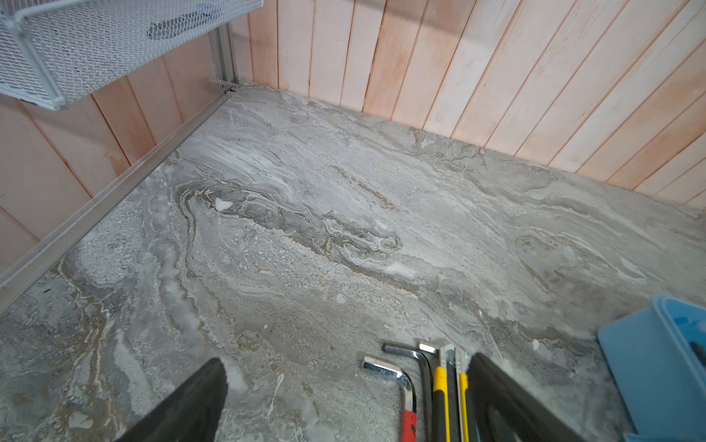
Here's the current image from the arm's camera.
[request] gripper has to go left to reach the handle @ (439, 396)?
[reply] No
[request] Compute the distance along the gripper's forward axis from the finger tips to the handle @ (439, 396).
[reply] Roughly 6.2 cm
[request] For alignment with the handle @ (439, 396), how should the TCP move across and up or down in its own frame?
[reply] 7.9 cm right, 12.1 cm down
